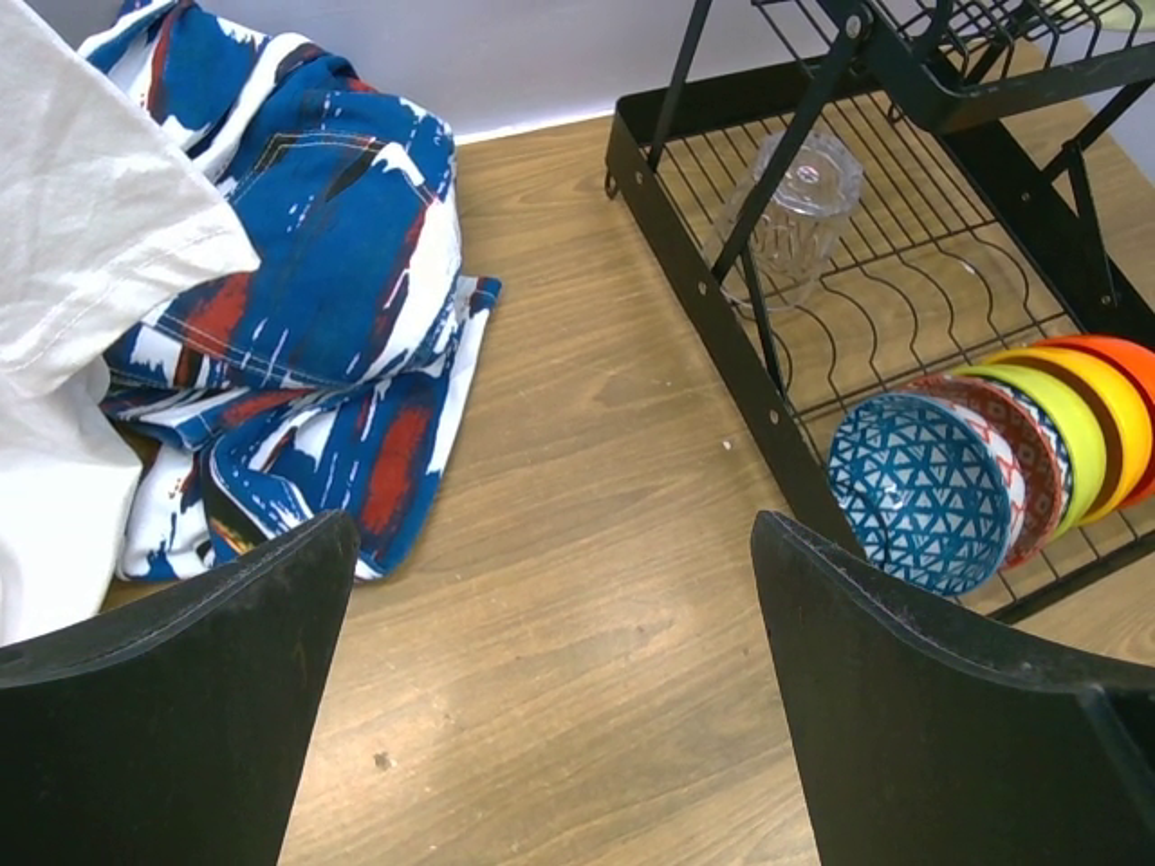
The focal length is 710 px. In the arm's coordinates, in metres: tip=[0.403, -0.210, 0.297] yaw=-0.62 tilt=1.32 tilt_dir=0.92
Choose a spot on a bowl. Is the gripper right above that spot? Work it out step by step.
Bowl: at (915, 479)
Where the gripper would land: (508, 685)
Error right in the image ≈ 0.228 m
Error up in the image ≈ 0.107 m
Image right, in the arm's axes = (cos(yaw), sin(yaw)) = (cos(-0.62), sin(-0.62)) = (0.814, -0.581)
Image up, in the arm's axes = (-sin(yaw), cos(yaw)) = (0.581, 0.814)
Move = error right * image right + error up * image up = 0.228 * (0.814, -0.581) + 0.107 * (0.581, 0.814) = (0.248, -0.045) m
Goal = tip + move = (0.403, -0.210) + (0.248, -0.045) = (0.651, -0.255) m
Distance to move = sqrt(0.248^2 + (-0.045)^2) = 0.252 m
Lined up (within 0.02 m)? 0.252 >= 0.02, so no
